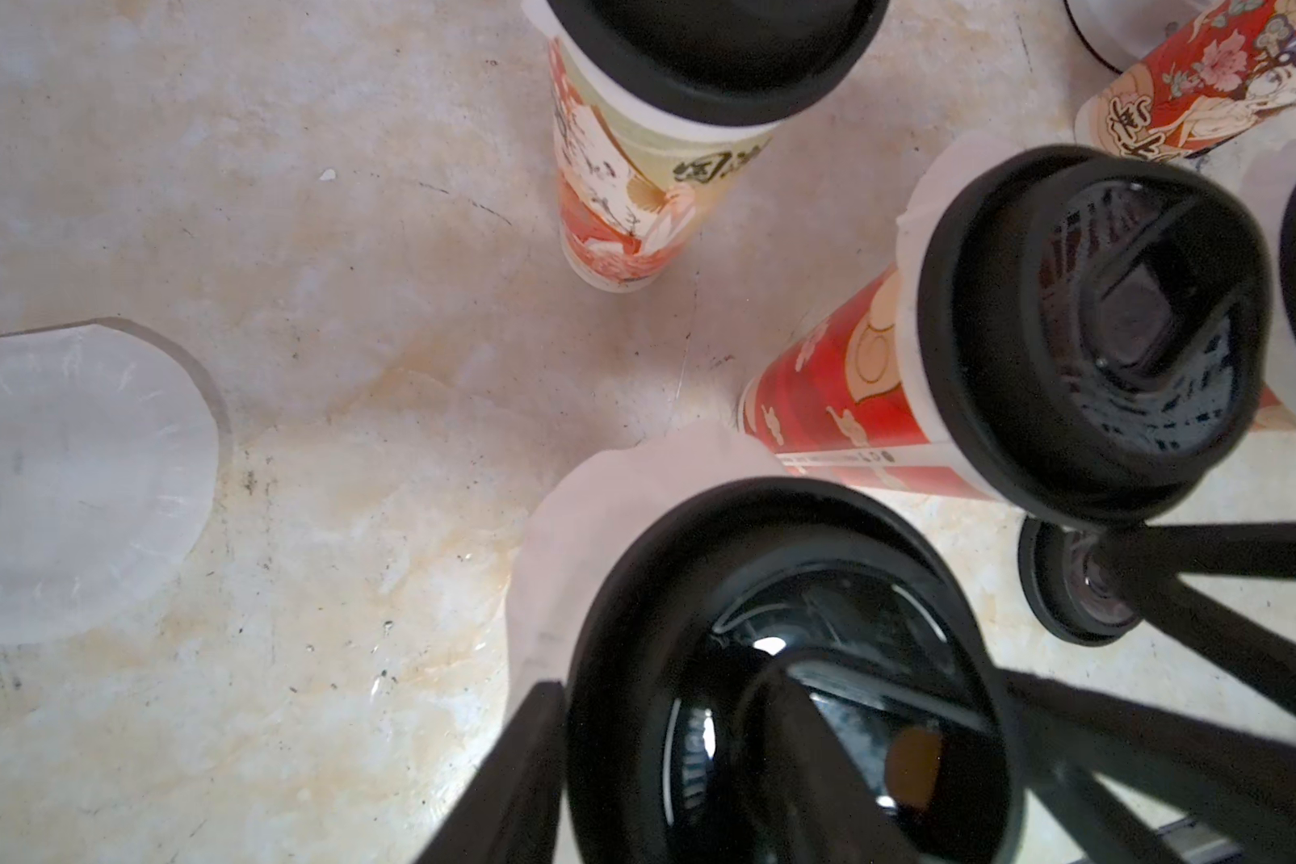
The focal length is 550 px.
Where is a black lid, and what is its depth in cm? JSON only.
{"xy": [727, 18], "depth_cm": 10.8}
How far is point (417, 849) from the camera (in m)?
0.235
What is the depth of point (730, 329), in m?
0.301
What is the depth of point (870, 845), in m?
0.061
